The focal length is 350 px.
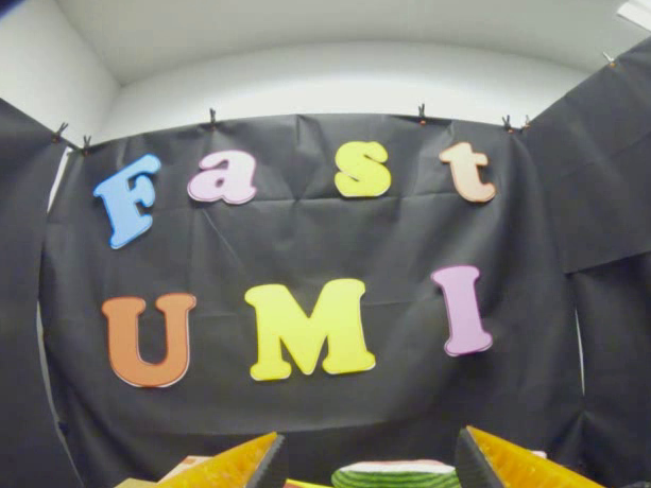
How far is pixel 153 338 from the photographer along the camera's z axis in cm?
95.8

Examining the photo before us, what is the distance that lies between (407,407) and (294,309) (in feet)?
1.521

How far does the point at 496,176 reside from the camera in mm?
1172

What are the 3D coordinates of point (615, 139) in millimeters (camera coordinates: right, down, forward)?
(869, -444, 768)

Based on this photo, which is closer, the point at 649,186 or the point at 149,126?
the point at 649,186

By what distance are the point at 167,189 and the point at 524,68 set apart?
1.899 m

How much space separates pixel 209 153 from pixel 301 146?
13.61 inches

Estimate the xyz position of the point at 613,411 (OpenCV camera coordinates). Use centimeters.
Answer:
(90.5, 55.9, 69.0)

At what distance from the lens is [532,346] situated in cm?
92.0

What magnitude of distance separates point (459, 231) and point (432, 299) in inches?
11.33

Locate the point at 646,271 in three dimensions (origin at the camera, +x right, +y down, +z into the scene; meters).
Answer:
(0.895, 0.031, 0.676)

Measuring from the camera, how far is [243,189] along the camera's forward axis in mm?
1156

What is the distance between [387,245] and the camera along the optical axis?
108.0cm

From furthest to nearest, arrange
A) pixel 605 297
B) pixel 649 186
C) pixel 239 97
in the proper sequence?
pixel 239 97, pixel 605 297, pixel 649 186

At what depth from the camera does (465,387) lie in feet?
2.891

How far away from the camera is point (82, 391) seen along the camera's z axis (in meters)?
0.856

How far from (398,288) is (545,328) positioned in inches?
20.33

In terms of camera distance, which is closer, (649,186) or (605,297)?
(649,186)

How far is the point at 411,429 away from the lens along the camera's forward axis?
826 millimetres

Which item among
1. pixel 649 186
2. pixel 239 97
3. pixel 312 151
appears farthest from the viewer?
pixel 239 97

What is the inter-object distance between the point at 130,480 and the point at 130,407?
288 mm

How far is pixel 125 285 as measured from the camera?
1.029m

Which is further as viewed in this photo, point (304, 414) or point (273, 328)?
point (273, 328)
